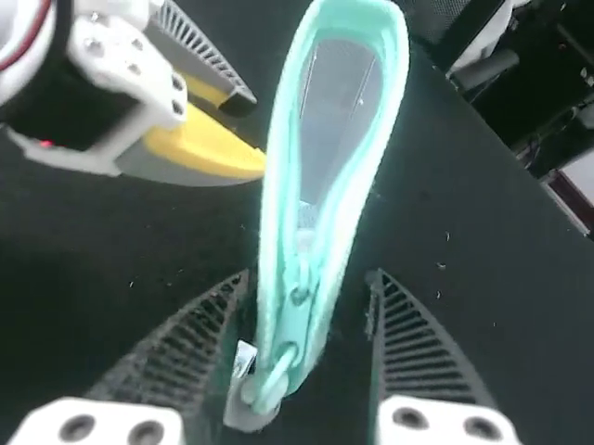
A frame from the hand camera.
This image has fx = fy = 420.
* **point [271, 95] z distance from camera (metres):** 0.39
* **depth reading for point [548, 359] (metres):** 0.37
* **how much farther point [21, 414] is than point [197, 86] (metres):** 0.04
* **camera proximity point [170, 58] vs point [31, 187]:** point [170, 58]
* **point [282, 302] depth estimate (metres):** 0.12
